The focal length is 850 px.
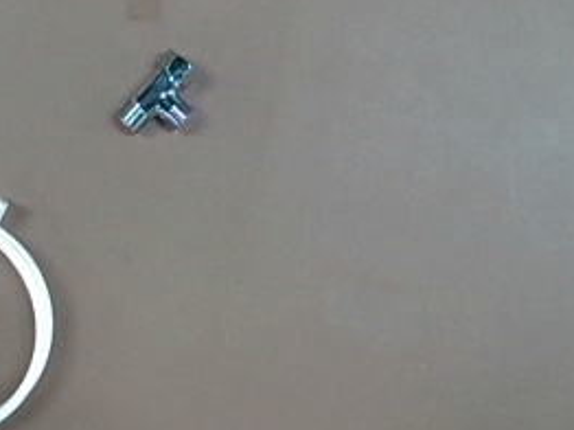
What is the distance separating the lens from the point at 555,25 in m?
0.59

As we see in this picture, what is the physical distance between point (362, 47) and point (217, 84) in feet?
0.33

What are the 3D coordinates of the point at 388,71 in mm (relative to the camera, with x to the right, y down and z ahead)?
(66, -95, 585)

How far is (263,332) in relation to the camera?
58.4 cm

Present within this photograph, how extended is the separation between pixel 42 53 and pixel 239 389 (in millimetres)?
264

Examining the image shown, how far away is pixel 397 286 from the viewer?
59.3 centimetres

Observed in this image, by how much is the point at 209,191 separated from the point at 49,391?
177 millimetres

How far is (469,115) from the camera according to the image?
0.59 meters

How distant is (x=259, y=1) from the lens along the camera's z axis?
22.55 inches

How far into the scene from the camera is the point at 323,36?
1.898 ft

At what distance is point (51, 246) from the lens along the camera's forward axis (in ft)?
1.85

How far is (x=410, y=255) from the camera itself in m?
0.59

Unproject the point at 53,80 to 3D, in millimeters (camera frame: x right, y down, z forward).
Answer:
(-156, -90, 560)

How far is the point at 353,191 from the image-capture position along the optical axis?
58.6 cm

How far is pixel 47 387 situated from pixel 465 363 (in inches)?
11.42

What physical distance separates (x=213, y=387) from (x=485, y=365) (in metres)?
0.19

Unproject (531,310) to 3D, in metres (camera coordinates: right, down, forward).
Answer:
(0.165, 0.066, 0.603)

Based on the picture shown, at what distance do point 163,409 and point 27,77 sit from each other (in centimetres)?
24.4

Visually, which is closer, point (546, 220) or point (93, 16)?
point (93, 16)
